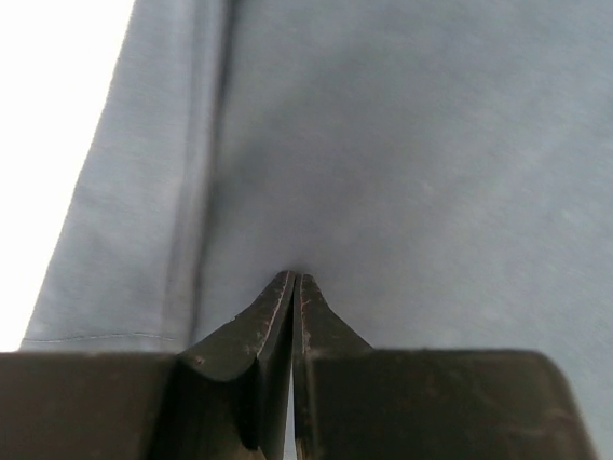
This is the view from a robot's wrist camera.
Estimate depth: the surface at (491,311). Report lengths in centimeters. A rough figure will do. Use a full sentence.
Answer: Relative to the camera, the surface at (491,311) sits at a depth of 15 cm.
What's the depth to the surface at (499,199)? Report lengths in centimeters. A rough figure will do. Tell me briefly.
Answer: The surface at (499,199) is at a depth of 14 cm.
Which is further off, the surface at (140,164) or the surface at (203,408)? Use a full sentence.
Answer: Depth comparison of the surface at (140,164) and the surface at (203,408): the farther is the surface at (140,164).
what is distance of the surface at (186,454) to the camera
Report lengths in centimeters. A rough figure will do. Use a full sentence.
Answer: The distance between the lens and the surface at (186,454) is 4 cm.
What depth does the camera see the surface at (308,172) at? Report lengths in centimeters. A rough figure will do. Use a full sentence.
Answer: The camera is separated from the surface at (308,172) by 14 cm.
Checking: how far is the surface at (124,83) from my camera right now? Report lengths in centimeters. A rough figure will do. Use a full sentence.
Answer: Seen from the camera, the surface at (124,83) lies at a depth of 13 cm.
